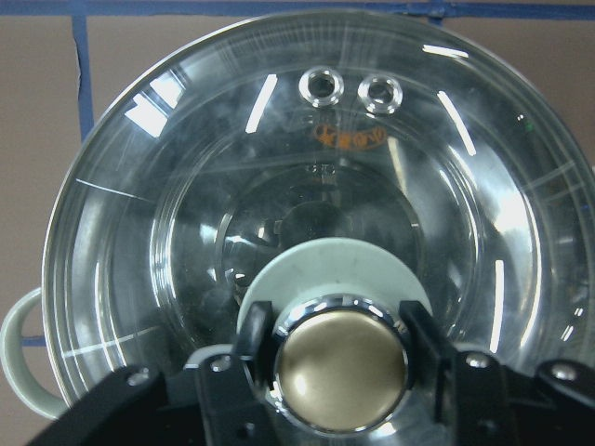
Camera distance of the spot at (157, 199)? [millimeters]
~193mm.
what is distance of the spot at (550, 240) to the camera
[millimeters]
~184mm.
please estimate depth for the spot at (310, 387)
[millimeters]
~125mm.
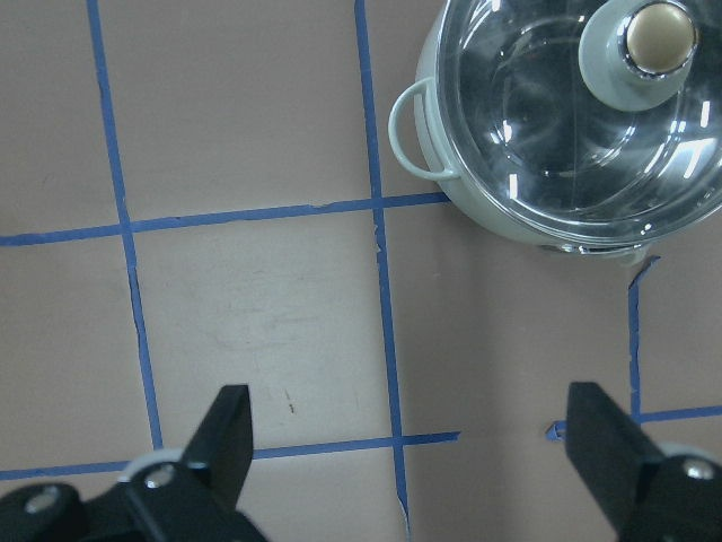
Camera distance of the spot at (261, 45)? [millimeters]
~474mm.
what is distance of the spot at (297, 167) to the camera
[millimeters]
~488mm.
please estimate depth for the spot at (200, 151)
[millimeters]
~485mm.
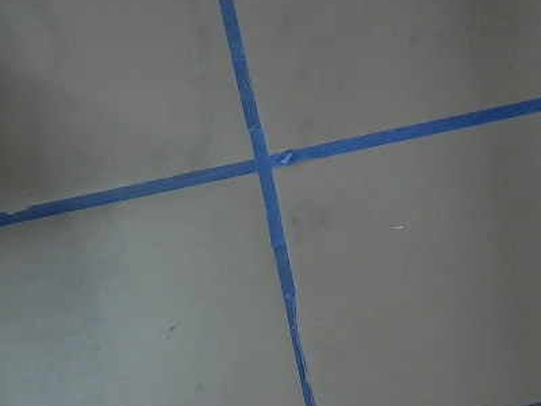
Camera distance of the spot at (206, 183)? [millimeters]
~463mm.
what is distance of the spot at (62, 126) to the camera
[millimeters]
~452mm.
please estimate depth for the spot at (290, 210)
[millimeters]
~469mm.
